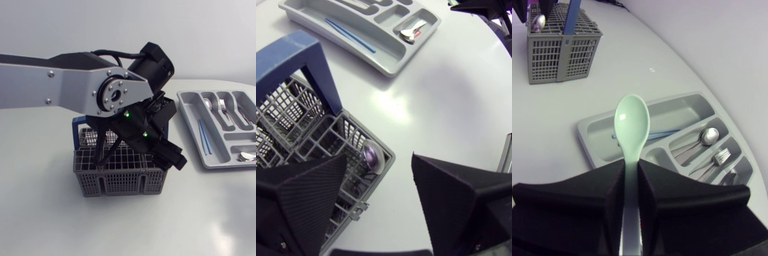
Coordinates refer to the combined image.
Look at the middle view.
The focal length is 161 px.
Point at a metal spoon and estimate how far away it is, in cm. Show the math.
Position in the image: (371, 155)
Edges: (364, 160), (383, 152)
Size in pixels = √((383 − 364)² + (160 − 152)²) = 21 px
Real size ≈ 1.5 cm
Distance = focal length × real size / size in pixels = 161 × 1.5 / 21 = 11.5 cm
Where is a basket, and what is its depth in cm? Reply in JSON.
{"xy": [267, 121], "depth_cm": 12.5}
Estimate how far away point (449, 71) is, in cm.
34.9
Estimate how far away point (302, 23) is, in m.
0.312
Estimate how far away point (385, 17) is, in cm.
34.4
